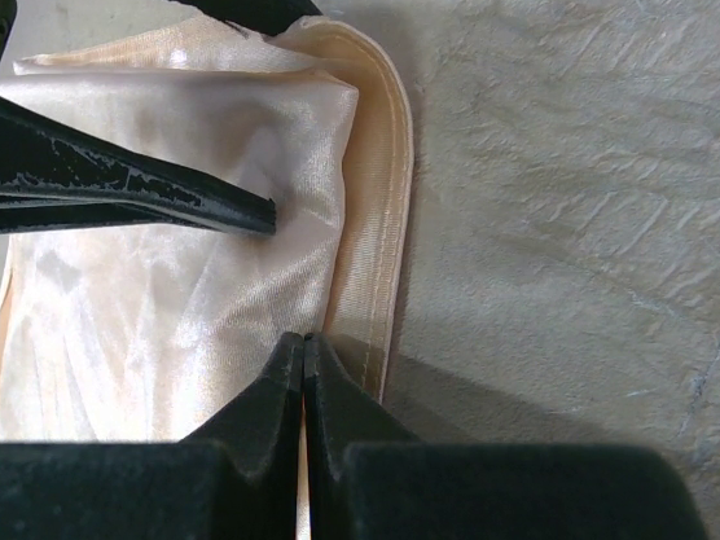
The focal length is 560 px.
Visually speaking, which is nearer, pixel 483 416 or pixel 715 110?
pixel 715 110

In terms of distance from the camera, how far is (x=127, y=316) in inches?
8.26

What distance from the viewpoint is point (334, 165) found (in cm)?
14.3

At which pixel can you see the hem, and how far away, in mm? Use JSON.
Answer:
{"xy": [385, 198], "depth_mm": 139}

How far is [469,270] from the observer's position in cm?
12.7

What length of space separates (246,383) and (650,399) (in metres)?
0.106

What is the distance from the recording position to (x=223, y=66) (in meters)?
0.174

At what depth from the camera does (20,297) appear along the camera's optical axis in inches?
11.01

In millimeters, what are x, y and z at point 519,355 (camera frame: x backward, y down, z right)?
(-118, 18, 33)

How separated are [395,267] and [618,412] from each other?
5.6cm

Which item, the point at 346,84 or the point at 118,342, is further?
the point at 118,342

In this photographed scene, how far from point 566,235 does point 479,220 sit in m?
0.019

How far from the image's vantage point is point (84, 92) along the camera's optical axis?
0.217 meters

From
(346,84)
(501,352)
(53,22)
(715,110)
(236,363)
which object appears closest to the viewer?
(715,110)

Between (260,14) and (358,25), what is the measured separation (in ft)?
0.085

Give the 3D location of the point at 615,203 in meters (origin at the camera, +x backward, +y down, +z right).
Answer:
(-0.108, -0.012, 0.047)

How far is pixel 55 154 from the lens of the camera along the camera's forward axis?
0.097 metres

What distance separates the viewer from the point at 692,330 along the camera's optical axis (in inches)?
3.93
